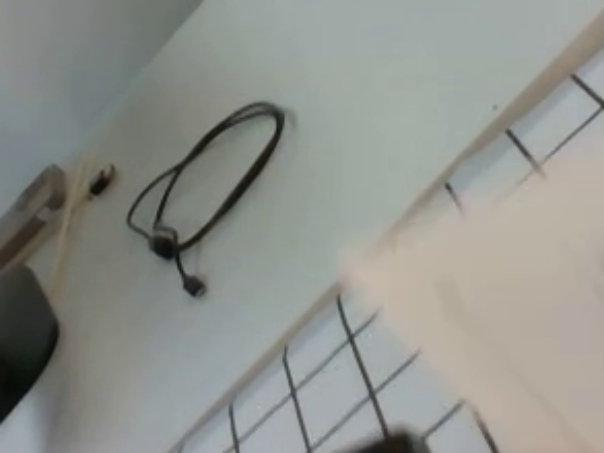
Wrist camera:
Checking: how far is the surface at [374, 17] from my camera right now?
Estimated at 84.2 cm.
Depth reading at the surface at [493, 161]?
It's 61.2 cm away.
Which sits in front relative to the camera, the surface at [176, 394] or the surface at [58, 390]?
The nearer one is the surface at [176, 394].
